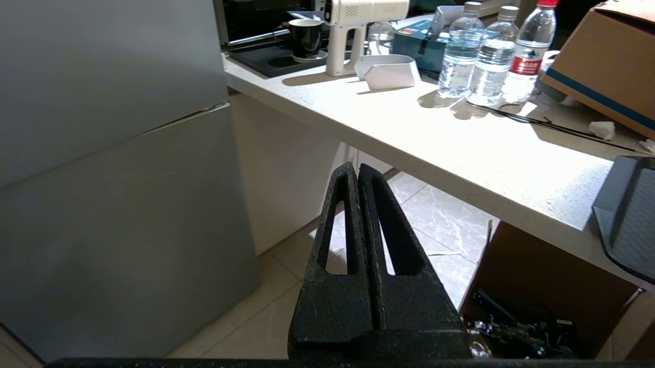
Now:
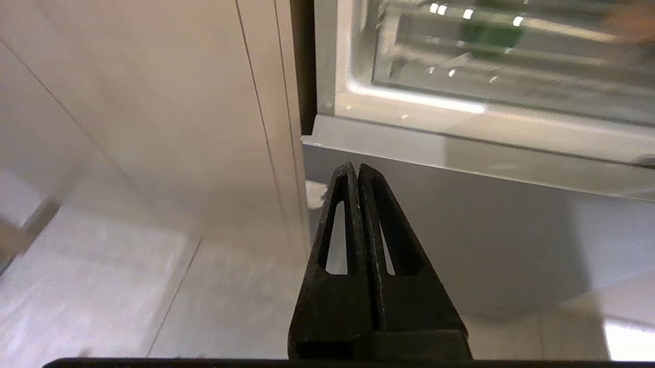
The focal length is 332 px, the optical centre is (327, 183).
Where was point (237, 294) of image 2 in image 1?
out of view
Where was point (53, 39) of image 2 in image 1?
out of view
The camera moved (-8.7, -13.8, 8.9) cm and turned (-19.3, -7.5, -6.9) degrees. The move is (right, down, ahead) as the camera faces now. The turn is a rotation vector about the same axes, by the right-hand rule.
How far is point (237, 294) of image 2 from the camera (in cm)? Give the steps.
In image 1: out of view, so can't triangulate
Estimated depth ≈ 111.0 cm
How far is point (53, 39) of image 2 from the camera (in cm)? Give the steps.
In image 1: out of view, so can't triangulate
Estimated depth ≈ 53.0 cm
